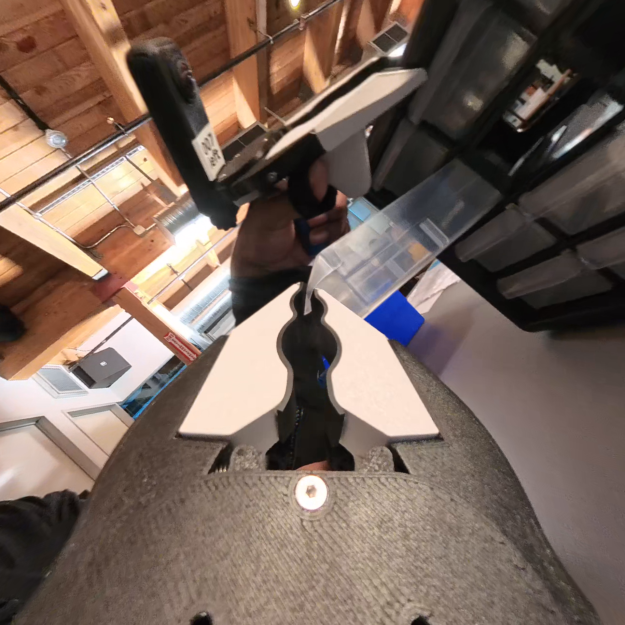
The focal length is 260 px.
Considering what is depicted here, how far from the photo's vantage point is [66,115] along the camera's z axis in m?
1.964

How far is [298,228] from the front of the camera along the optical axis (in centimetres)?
23.5

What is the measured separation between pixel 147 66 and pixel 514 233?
10.26 inches

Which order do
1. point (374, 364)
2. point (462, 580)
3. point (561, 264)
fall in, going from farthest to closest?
point (561, 264), point (374, 364), point (462, 580)

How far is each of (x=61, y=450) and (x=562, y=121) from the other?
11.960 ft

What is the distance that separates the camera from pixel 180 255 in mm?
4315

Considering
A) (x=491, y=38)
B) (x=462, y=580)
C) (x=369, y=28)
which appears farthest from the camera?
(x=369, y=28)

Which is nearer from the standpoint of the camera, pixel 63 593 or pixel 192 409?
pixel 63 593

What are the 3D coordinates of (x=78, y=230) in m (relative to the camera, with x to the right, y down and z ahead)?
(-2.378, -0.835, 2.663)

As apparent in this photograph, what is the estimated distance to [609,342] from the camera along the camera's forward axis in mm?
172

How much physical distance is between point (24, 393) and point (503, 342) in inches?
152.86

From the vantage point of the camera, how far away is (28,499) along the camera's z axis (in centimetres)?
24.0

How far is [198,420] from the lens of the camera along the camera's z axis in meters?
0.067

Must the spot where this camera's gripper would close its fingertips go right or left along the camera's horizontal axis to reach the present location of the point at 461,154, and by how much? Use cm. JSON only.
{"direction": "right", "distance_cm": 9.9}

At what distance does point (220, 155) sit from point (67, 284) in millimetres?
3595

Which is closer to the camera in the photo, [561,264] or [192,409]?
[192,409]

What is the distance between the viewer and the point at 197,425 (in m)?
0.066

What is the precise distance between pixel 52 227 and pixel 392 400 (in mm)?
3457

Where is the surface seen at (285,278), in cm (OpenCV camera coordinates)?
(-2.5, -3.2, 24.9)

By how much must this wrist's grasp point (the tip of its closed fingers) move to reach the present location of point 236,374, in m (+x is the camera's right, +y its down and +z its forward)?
(-0.022, 0.034, -0.073)

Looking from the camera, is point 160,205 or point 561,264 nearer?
point 561,264

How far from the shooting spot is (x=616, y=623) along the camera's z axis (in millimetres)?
95

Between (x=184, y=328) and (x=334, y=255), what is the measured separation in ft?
15.523

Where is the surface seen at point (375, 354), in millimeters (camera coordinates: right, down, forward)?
(21, 14, 89)

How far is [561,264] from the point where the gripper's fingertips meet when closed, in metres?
0.171

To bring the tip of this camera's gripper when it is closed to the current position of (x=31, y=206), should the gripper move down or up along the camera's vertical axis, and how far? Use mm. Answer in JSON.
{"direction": "up", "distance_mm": 875}

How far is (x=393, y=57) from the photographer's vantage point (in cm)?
18.5
